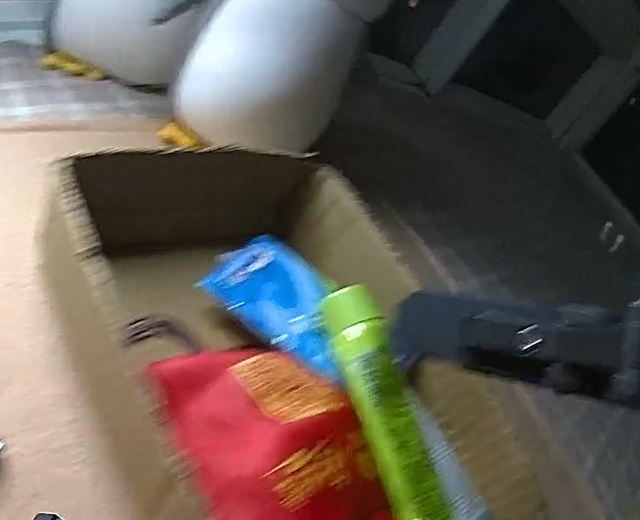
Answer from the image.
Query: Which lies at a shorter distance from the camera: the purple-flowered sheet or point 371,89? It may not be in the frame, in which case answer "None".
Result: None
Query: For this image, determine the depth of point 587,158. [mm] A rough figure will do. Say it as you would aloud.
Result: One thousand four hundred twenty-seven millimetres.
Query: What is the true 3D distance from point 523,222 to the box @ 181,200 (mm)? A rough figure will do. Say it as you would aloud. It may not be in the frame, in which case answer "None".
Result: Five hundred fifty-three millimetres.
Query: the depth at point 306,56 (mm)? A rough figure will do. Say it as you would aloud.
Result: Three hundred fifty-seven millimetres.
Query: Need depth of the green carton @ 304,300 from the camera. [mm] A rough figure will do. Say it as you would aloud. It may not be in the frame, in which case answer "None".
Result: None
